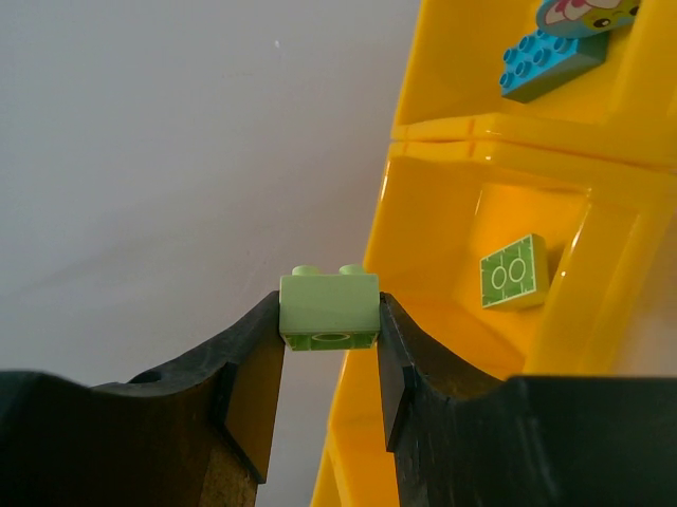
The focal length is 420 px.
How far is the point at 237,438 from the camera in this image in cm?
7.9

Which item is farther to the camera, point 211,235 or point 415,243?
point 211,235

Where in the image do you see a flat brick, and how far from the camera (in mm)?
(515, 273), 223 mm

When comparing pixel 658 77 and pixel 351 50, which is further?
pixel 351 50

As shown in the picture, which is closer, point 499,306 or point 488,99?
point 499,306

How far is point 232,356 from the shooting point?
0.289 ft

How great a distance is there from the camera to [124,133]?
0.372 metres

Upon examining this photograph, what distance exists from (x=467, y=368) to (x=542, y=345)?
4.10 inches

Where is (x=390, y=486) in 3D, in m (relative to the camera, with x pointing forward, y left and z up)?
(0.088, -0.009, -0.050)

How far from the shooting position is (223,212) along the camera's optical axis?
40.5 centimetres

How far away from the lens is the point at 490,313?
27.8 cm

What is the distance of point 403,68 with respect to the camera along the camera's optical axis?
0.399 m

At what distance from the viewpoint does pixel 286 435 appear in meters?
0.480

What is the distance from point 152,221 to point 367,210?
21.0cm

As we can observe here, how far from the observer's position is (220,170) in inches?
15.54

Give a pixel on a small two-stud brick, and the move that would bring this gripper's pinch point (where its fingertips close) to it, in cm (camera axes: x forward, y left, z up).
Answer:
(329, 308), offset (-2.0, 0.0, 0.1)

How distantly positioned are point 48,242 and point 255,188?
19.8cm

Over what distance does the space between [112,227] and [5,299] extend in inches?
4.77

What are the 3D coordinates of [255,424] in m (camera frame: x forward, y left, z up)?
(0.095, 0.021, -0.040)
